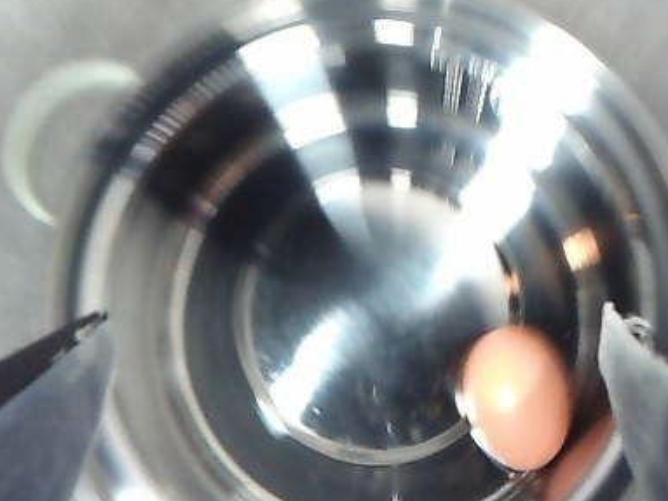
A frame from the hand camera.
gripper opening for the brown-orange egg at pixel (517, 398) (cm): 4
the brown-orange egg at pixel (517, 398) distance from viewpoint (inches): 12
